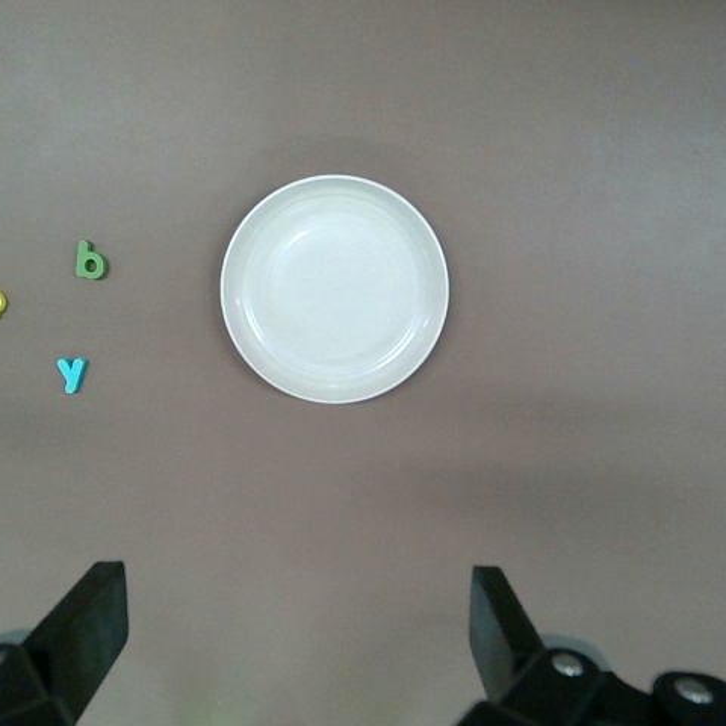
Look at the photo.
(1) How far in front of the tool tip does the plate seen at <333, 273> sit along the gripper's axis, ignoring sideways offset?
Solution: That'd be 37.6 centimeters.
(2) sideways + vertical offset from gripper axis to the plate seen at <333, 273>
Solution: Move 0.6 centimeters to the right and 10.0 centimeters up.
